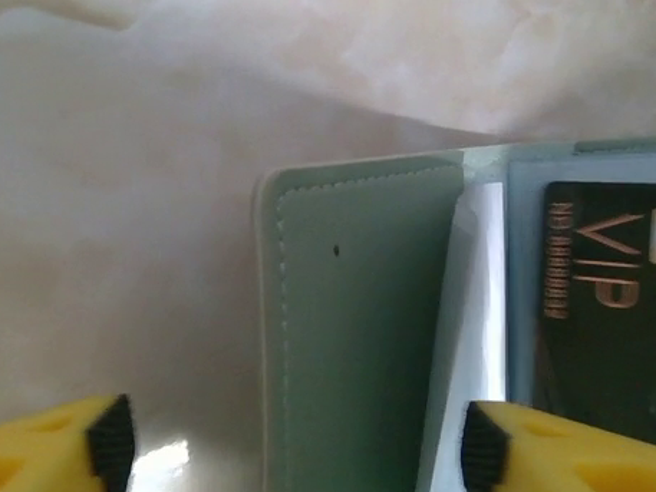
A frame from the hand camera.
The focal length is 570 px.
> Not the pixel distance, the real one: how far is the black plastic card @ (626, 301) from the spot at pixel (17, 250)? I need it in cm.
11 cm
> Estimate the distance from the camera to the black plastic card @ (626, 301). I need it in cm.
11 cm
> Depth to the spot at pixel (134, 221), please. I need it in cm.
10 cm
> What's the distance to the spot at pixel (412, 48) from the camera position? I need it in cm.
12 cm
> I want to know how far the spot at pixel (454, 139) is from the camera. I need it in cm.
13 cm
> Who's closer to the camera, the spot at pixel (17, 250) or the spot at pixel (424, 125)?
The spot at pixel (17, 250)
